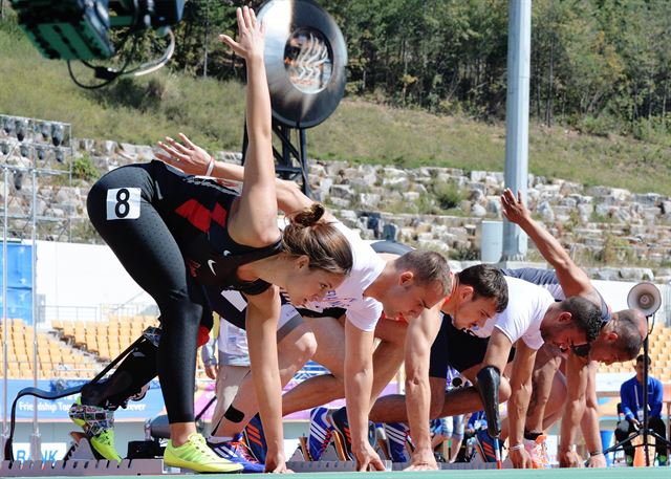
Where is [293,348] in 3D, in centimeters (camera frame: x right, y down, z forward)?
(-21, 53, 1055)

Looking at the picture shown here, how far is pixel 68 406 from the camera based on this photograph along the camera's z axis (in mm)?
22844

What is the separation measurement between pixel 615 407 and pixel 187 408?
59.3 feet

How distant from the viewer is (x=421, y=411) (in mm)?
10016

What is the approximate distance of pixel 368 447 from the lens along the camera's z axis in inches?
376

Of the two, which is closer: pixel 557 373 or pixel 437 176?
pixel 557 373

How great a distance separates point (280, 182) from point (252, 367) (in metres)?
1.38

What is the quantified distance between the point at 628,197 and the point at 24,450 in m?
58.6

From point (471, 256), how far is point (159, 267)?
58.0 meters

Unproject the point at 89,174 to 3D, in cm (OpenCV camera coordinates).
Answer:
(-664, -176, 5869)

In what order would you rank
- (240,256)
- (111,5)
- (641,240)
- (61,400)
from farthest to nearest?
(641,240) > (61,400) > (240,256) > (111,5)

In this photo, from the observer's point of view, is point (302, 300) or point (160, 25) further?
point (302, 300)

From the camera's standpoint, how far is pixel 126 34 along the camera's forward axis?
5.88 meters

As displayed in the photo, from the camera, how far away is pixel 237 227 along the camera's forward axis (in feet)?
26.4

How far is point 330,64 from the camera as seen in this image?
35750 millimetres

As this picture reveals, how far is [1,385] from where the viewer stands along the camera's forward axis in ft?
77.5

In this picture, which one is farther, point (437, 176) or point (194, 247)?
point (437, 176)

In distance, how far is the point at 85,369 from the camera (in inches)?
991

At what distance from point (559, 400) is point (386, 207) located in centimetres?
5654

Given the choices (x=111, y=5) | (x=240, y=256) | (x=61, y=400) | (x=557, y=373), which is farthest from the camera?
(x=61, y=400)

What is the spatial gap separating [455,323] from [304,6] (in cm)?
2420

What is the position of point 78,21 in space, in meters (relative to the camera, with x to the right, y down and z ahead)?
(-0.59, -0.50, 4.99)

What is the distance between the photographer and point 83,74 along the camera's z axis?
71.6 m
